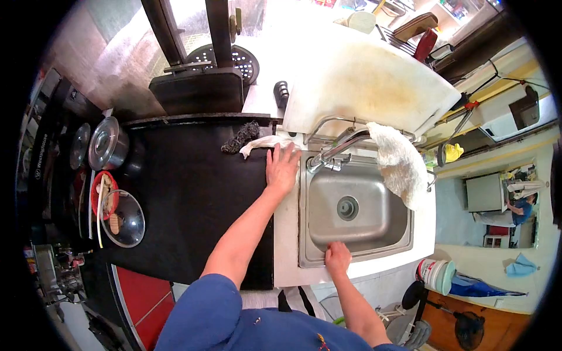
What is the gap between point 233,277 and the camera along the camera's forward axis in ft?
0.902

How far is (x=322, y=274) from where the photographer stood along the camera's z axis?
0.544 m

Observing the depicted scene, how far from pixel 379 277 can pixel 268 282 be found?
130.8 cm

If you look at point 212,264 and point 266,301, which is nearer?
point 212,264

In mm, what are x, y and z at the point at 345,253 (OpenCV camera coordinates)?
(176, 228, 535)

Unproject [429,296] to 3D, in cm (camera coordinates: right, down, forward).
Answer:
(180.9, 147.8, 146.7)

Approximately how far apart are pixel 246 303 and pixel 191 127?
1.972ft

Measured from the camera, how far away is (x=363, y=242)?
2.396 ft

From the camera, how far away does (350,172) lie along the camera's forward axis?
30.64 inches

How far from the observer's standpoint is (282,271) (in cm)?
51.9

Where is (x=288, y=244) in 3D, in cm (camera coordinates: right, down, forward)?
(-0.9, 18.8, 53.7)

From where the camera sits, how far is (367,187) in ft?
2.593

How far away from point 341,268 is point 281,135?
1.539 feet

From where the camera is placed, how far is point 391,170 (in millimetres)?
308

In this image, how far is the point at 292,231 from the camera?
54.4 cm

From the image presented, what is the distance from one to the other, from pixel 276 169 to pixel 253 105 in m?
0.253

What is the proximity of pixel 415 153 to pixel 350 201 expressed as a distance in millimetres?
558

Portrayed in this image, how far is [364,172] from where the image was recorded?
78.5cm

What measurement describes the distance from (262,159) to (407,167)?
432mm

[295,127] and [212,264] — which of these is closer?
[212,264]

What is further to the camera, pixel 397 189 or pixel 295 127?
pixel 295 127
